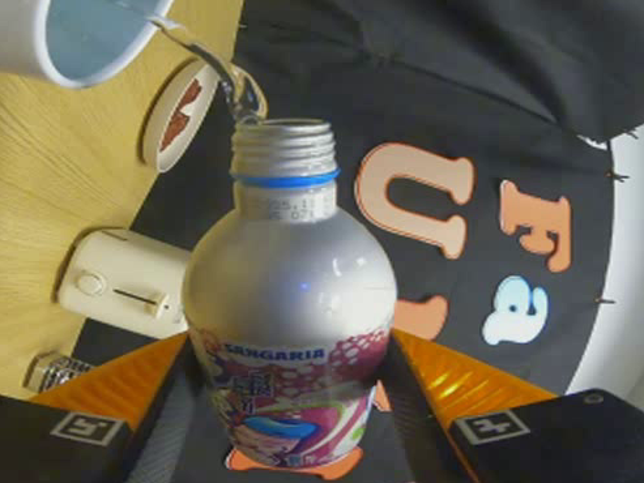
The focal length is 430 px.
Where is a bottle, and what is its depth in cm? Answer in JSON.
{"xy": [289, 282], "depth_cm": 10.3}
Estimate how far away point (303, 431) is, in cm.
11.4
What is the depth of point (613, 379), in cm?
125.6
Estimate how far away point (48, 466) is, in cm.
5.5
